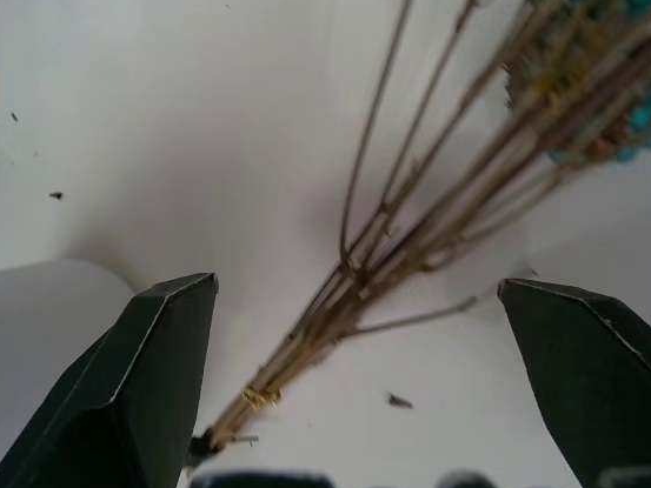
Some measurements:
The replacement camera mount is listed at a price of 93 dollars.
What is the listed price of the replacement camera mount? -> The replacement camera mount is listed at 93 dollars.
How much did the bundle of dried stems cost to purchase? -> The photo does not show what the bundle of dried stems cost, so I cannot tell.
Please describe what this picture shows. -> The picture shows a bundle of thin brown dried stems, bound near one end with a gold-coloured tie, lying on a white surface between two dark gripper fingers, with some blurry teal and yellowish material at the upper right.
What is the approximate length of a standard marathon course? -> About 42.2 kilometres
what's the real distance the point at x=433, y=204 to point x=294, y=46
Measure in inches. Just the number. -> 2
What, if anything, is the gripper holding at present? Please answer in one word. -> Nothing
